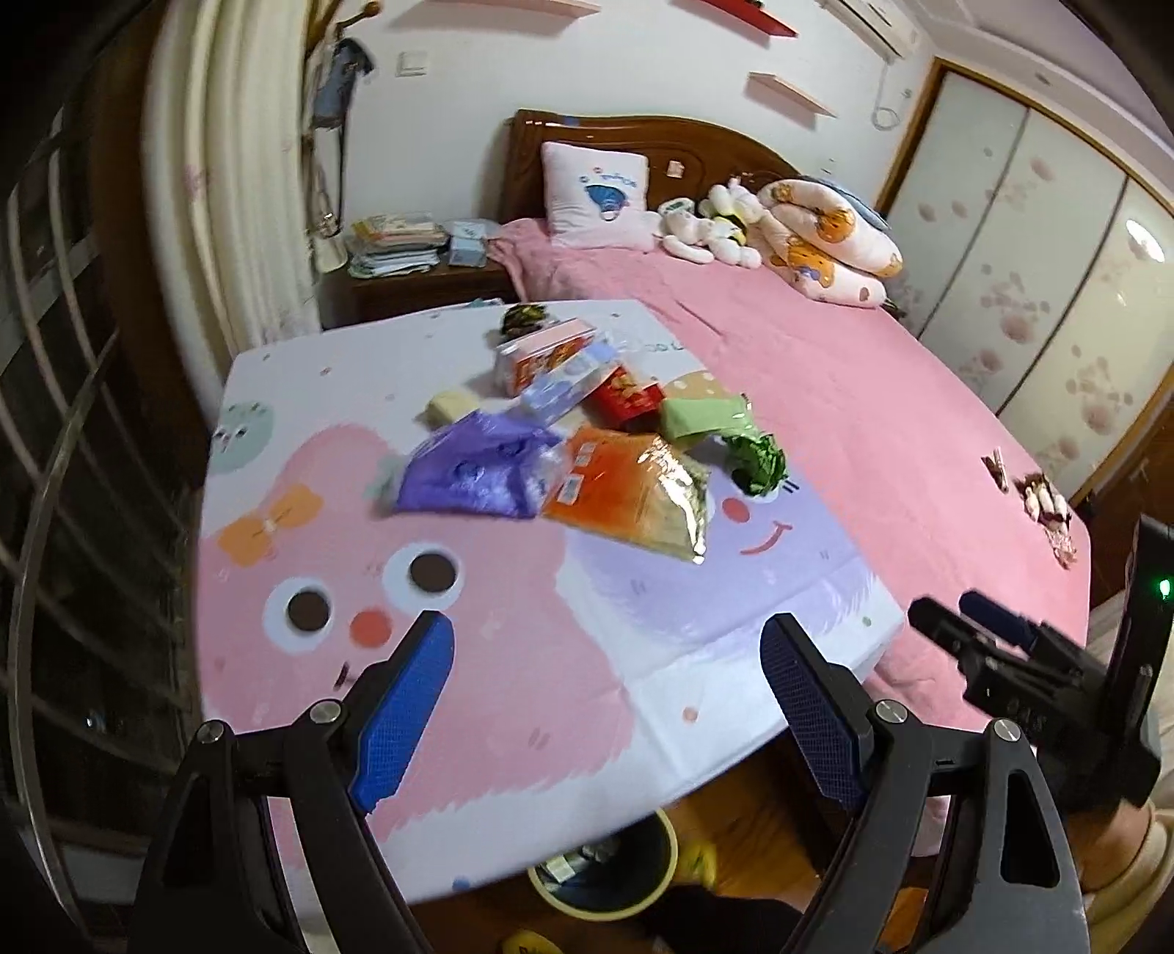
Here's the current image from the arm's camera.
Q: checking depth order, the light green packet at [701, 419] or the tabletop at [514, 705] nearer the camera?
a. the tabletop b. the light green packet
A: a. the tabletop
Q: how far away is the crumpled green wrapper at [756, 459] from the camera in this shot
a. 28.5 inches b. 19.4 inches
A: b. 19.4 inches
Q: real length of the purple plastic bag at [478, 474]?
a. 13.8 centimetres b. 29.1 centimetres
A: a. 13.8 centimetres
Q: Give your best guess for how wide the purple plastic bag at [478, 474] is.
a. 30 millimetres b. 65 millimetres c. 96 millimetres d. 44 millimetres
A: c. 96 millimetres
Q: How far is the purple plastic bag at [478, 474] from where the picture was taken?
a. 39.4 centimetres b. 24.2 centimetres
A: a. 39.4 centimetres
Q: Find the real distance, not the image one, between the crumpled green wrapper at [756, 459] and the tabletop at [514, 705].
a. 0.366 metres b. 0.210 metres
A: a. 0.366 metres
